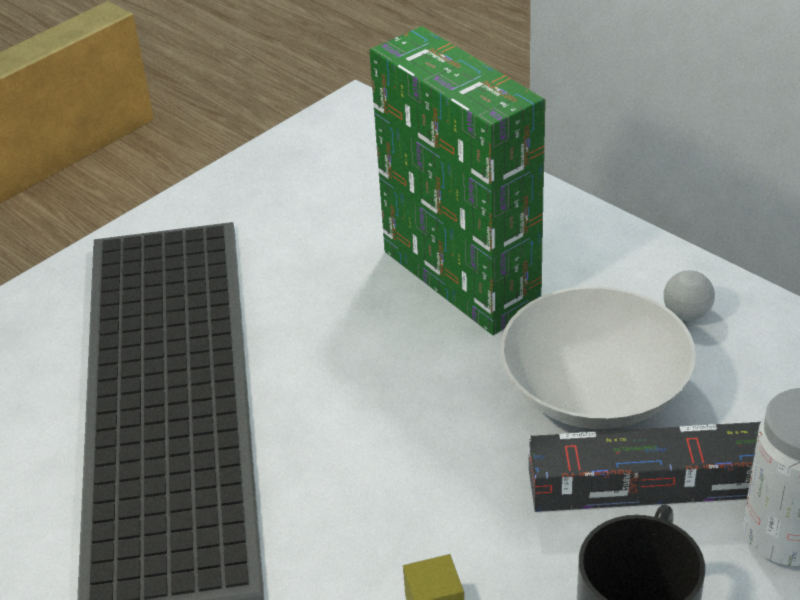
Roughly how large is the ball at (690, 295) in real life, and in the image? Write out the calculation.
Actual size: about 4.1 cm
Edges: (670, 278), (708, 310)
Size in the image = sqrt((708 - 670)^2 + (310 - 278)^2) = 50 px
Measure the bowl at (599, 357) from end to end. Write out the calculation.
Actual size: about 15.1 cm
Edges: (501, 357), (695, 357)
Size in the image = 695 - 501 = 194 px
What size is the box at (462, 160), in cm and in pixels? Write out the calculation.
Actual size: about 23.4 cm
Edges: (454, 45), (475, 321)
Size in the image = sqrt((475 - 454)^2 + (321 - 45)^2) = 277 px
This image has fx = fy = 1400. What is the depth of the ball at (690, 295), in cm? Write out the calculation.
Depth = focal length * actual size / size in the image = 1400 * 4.1 / 50 = 114.8 cm
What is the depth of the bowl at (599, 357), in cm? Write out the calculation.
Depth = focal length * actual size / size in the image = 1400 * 15.1 / 194 = 109.0 cm
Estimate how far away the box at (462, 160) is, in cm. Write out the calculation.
Depth = focal length * actual size / size in the image = 1400 * 23.4 / 277 = 118.3 cm
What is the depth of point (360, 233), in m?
1.300
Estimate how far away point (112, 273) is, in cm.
124.7
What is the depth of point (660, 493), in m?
1.026
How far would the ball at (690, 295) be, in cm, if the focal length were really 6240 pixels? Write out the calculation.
Depth = focal length * actual size / size in the image = 6240 * 4.1 / 50 = 511.7 cm
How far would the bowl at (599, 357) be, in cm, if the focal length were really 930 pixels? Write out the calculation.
Depth = focal length * actual size / size in the image = 930 * 15.1 / 194 = 72.4 cm
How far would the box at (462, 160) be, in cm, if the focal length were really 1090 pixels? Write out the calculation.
Depth = focal length * actual size / size in the image = 1090 * 23.4 / 277 = 92.1 cm
